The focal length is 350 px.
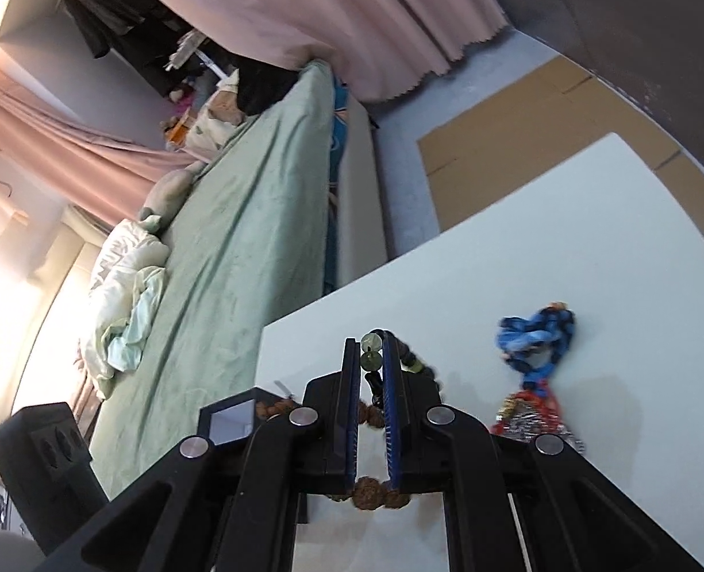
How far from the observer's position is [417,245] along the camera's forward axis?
1.002 m

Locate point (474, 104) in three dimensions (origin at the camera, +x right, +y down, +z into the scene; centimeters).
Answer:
(45.3, -67.0, 113.6)

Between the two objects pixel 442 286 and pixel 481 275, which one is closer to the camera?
pixel 481 275

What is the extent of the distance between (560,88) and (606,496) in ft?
3.987

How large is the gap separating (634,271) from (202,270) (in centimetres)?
79.9

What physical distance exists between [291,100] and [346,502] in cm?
118.9

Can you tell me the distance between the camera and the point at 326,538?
231 millimetres

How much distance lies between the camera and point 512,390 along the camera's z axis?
201mm

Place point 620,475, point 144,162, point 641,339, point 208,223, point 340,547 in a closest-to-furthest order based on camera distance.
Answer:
point 620,475 < point 641,339 < point 340,547 < point 208,223 < point 144,162

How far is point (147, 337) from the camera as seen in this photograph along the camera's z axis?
93.3 centimetres

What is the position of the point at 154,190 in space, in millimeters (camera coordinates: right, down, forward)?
(-1085, -496, 1664)

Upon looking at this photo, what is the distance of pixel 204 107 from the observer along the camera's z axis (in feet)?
5.261

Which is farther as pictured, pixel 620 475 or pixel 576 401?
pixel 576 401

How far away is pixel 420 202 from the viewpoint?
1.090 metres

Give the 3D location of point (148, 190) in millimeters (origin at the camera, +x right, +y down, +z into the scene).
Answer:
(-1264, -563, 1868)

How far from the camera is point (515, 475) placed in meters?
0.067

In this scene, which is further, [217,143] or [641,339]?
[217,143]

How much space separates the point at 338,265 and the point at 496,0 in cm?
139.6

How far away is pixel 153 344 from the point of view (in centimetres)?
83.3

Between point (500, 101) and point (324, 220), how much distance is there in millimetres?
822

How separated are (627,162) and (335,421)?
0.270 m

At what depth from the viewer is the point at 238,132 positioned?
141.3 cm

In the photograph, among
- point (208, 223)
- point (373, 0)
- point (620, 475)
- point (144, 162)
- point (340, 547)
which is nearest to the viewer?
point (620, 475)
